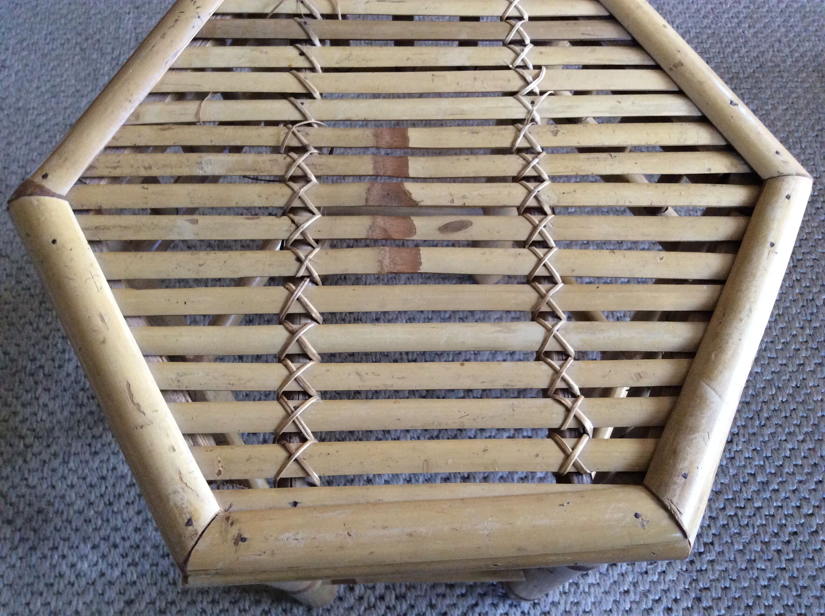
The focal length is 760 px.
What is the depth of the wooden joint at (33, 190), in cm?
53.7
